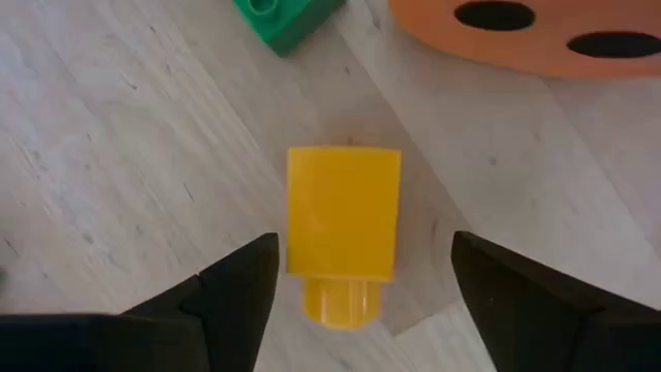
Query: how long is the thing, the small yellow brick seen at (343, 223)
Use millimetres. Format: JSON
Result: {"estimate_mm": 56}
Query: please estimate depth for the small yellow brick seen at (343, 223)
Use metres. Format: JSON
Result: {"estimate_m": 0.096}
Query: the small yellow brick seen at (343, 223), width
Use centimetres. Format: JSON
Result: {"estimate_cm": 3.2}
